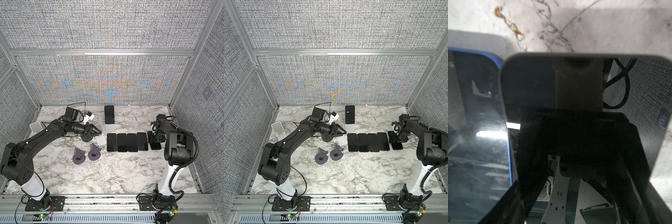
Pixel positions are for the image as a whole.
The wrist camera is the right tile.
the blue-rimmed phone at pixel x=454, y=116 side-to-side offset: 7.0 centimetres to the left.
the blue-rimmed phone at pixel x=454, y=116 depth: 7.6 centimetres.
